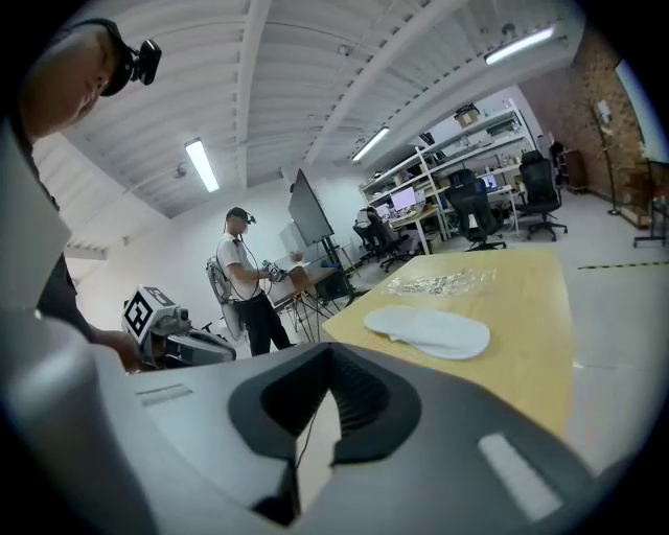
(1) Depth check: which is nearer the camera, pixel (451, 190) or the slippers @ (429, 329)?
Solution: the slippers @ (429, 329)
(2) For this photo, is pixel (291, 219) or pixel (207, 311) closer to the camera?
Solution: pixel (207, 311)
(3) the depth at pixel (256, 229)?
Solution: 298 centimetres
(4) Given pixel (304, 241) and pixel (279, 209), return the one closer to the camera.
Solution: pixel (304, 241)
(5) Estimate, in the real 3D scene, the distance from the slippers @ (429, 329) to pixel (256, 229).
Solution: 334 centimetres
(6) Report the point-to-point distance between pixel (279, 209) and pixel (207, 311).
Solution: 253 centimetres
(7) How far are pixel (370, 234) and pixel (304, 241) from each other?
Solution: 137 centimetres
